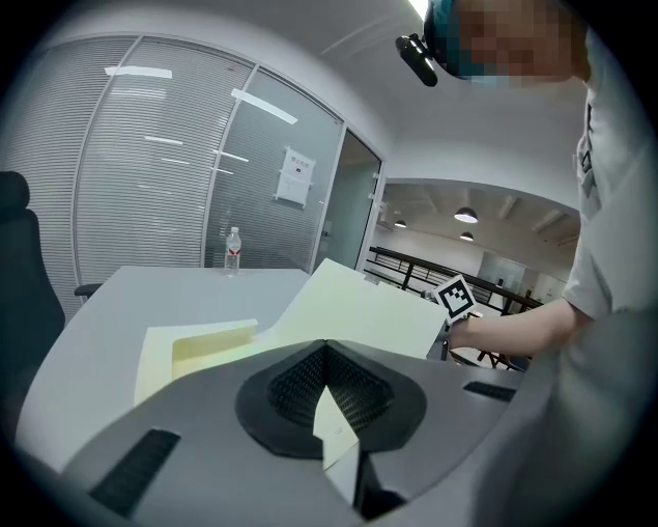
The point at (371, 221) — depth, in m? Somewhere near 2.201 metres.
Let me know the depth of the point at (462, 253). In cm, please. Estimated at 356.4 centimetres.
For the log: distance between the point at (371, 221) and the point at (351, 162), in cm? Estimated: 85.8 centimetres.
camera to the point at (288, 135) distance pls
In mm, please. Somewhere near 1096 millimetres.
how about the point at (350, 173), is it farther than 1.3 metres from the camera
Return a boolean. True
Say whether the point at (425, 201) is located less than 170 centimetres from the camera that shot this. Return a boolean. False
